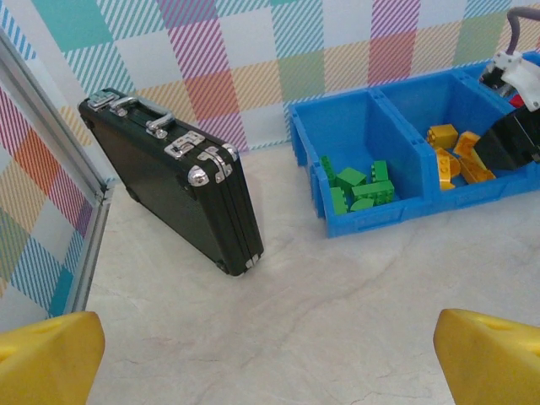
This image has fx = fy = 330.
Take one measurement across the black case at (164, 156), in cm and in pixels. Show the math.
Physical span ~ 30.8 cm
Edge pixels: (90, 97), (259, 233)
Span in pixels = sqrt((259 - 90)**2 + (233 - 97)**2) = 217 px
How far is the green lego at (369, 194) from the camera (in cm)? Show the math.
Physical span ~ 6.3 cm
Edge pixels: (354, 198), (394, 190)
Span in pixels = sqrt((394 - 354)**2 + (198 - 190)**2) = 41 px
Distance = focal length * physical span / span in pixels = 330 * 6.3 / 41 = 50.7 cm
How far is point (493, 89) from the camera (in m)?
0.40
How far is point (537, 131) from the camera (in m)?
0.36
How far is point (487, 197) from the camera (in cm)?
48.0
